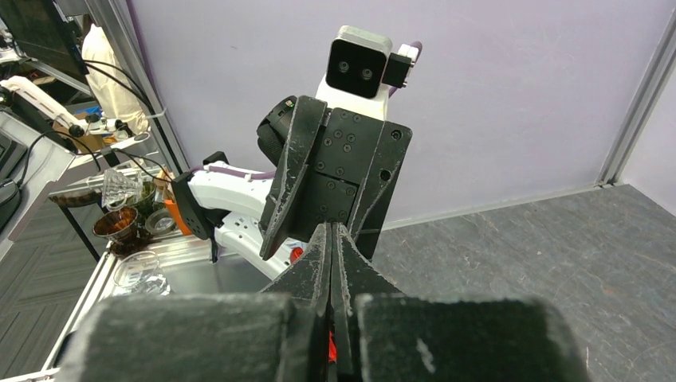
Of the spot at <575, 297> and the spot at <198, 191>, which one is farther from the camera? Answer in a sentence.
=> Ranking the spot at <198, 191> and the spot at <575, 297> by depth, the farther comes out as the spot at <575, 297>.
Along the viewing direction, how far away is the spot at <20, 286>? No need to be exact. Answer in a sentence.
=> The spot at <20, 286> lies at roughly 190 cm from the camera.
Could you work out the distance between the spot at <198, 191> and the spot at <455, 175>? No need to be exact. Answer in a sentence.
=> Measured in 3D, the distance from the spot at <198, 191> to the spot at <455, 175> is 59 cm.
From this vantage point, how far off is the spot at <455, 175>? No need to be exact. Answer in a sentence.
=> From where the picture was taken, the spot at <455, 175> is about 83 cm away.
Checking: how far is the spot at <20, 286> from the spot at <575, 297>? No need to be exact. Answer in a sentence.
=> The spot at <20, 286> and the spot at <575, 297> are 257 cm apart.
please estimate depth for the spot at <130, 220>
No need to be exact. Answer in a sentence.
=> The estimated depth of the spot at <130, 220> from the camera is 84 cm.
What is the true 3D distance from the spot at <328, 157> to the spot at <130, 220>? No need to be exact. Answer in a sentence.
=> The Euclidean distance from the spot at <328, 157> to the spot at <130, 220> measures 78 cm.
